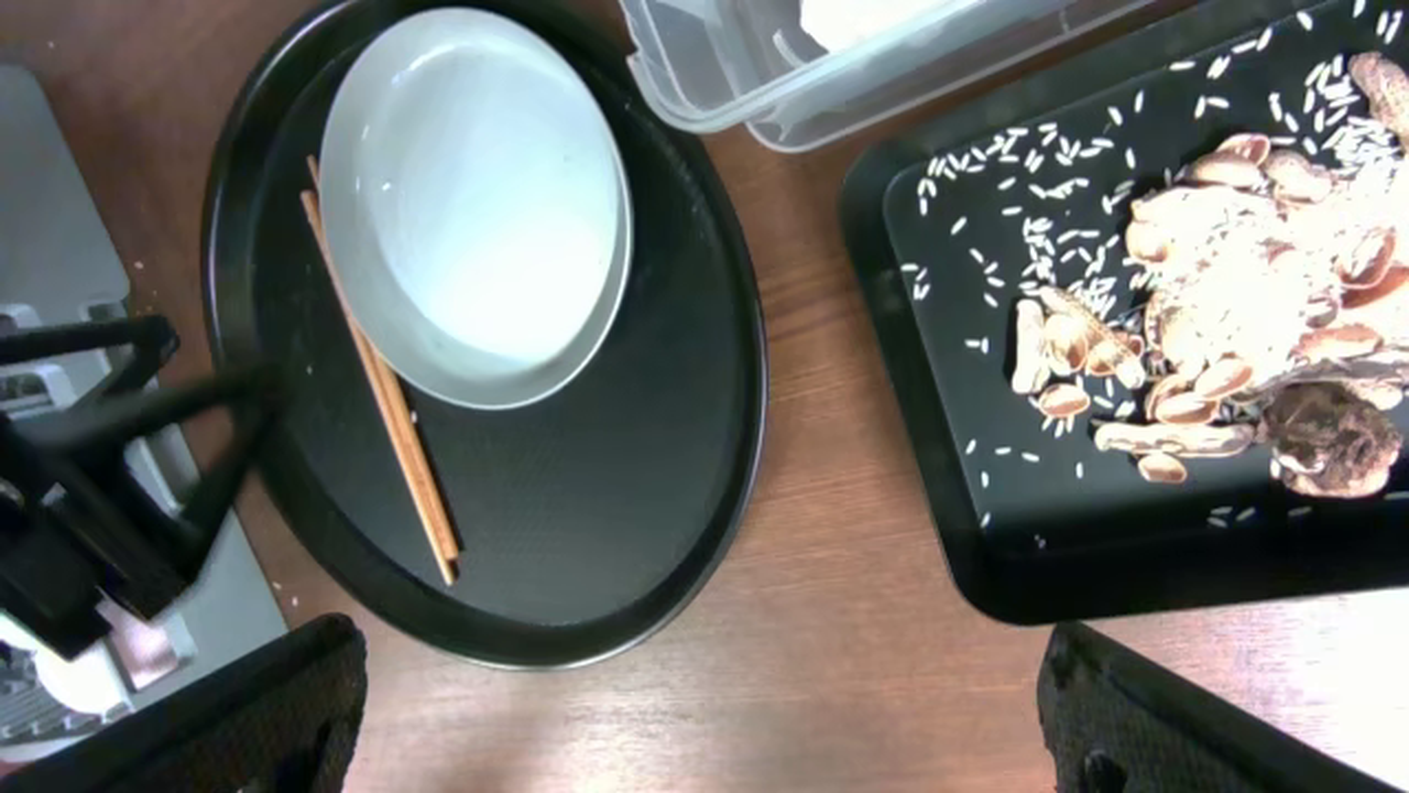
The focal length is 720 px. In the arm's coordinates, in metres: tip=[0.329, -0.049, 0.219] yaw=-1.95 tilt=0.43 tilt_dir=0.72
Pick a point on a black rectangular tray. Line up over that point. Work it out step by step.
Black rectangular tray: pixel (1097, 542)
Going straight down, the gripper lands at: (899, 373)
Offset right in the picture: about 0.080 m
Offset up in the picture: about -0.067 m
Picture right, in the arm's axes = (cos(yaw), sin(yaw)) = (cos(-1.95), sin(-1.95)) = (-0.370, -0.929)
Picture up, in the arm's axes = (-sin(yaw), cos(yaw)) = (0.929, -0.370)
Move = offset right * picture right + offset up * picture up = 0.080 * (-0.370, -0.929) + (-0.067) * (0.929, -0.370) = (-0.092, -0.050) m
Target = tip + move = (0.329, -0.049) + (-0.092, -0.050) = (0.237, -0.099) m
Length of the move = sqrt((-0.092)^2 + (-0.050)^2) = 0.105 m
Lined up to begin with (within 0.02 m)? 0.105 >= 0.02, so no
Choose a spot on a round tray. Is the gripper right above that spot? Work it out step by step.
Round tray: pixel (595, 481)
Going straight down, the gripper lands at: (899, 373)
Offset right in the picture: about -0.153 m
Offset up in the picture: about -0.076 m
Picture right, in the arm's axes = (cos(yaw), sin(yaw)) = (cos(-1.95), sin(-1.95)) = (-0.370, -0.929)
Picture up, in the arm's axes = (-sin(yaw), cos(yaw)) = (0.929, -0.370)
Move = offset right * picture right + offset up * picture up = -0.153 * (-0.370, -0.929) + (-0.076) * (0.929, -0.370) = (-0.014, 0.170) m
Target = tip + move = (0.329, -0.049) + (-0.014, 0.170) = (0.315, 0.121) m
Length of the move = sqrt((-0.014)^2 + 0.170^2) = 0.171 m
Lined up (within 0.02 m)? 0.171 >= 0.02, so no
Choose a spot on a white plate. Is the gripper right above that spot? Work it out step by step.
White plate: pixel (476, 199)
Going straight down, the gripper lands at: (899, 373)
Offset right in the picture: about -0.215 m
Offset up in the picture: about 0.067 m
Picture right, in the arm's axes = (cos(yaw), sin(yaw)) = (cos(-1.95), sin(-1.95)) = (-0.370, -0.929)
Picture up, in the arm's axes = (-sin(yaw), cos(yaw)) = (0.929, -0.370)
Move = offset right * picture right + offset up * picture up = -0.215 * (-0.370, -0.929) + 0.067 * (0.929, -0.370) = (0.142, 0.175) m
Target = tip + move = (0.329, -0.049) + (0.142, 0.175) = (0.471, 0.126) m
Length of the move = sqrt(0.142^2 + 0.175^2) = 0.225 m
Lined up (within 0.02 m)? 0.225 >= 0.02, so no
